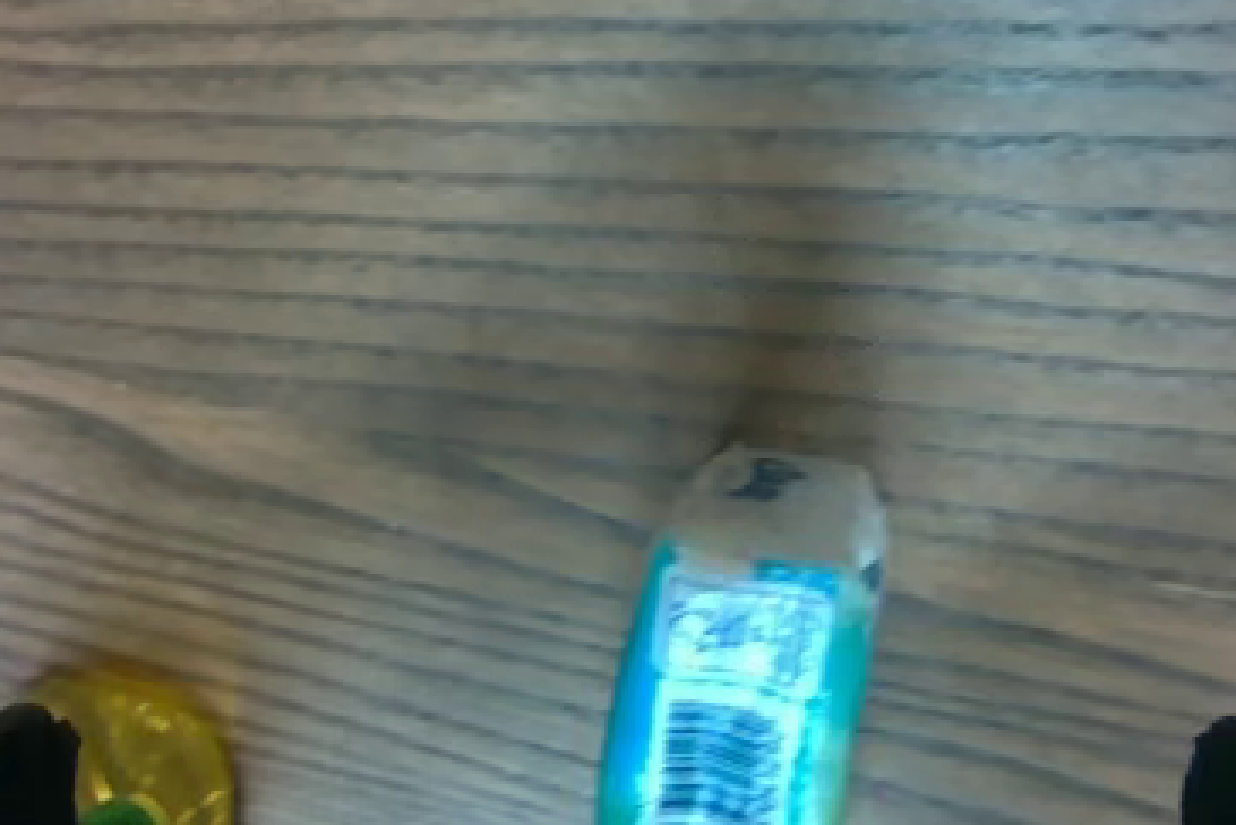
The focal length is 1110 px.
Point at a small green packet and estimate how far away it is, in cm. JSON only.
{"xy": [741, 687], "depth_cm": 12.1}
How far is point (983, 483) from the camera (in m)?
0.16
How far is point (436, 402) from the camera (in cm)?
17.4
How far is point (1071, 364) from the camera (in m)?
0.16
